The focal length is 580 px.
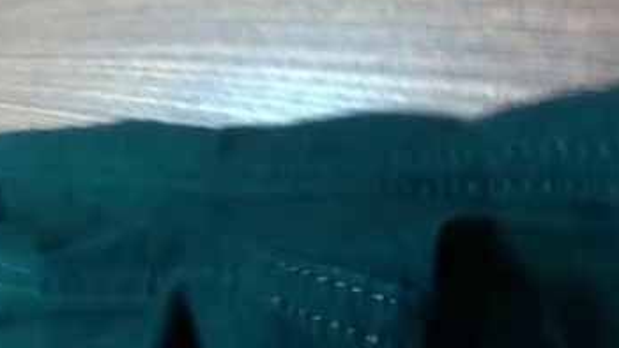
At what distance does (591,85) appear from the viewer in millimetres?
122

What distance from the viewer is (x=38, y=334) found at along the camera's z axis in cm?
17.9

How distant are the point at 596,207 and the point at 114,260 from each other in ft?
0.424

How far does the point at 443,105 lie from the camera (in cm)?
14.0

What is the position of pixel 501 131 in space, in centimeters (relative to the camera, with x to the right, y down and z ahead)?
(3.9, -0.9, 12.1)

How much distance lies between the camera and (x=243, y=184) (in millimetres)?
161

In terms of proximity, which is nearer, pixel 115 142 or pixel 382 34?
pixel 382 34

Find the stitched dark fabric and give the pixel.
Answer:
(308, 257)

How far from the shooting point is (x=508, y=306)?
0.355 feet

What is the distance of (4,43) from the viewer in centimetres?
30.5

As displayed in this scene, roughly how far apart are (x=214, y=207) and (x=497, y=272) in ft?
0.268

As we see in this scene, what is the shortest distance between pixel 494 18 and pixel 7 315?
178 mm

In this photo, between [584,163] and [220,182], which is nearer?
[584,163]

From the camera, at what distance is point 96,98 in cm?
23.0

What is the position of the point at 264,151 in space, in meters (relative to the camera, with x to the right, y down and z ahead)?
(-0.013, -0.006, 0.162)

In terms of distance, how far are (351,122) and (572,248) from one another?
6.2 cm

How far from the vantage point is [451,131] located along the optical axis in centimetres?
13.2

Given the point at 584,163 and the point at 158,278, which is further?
the point at 158,278
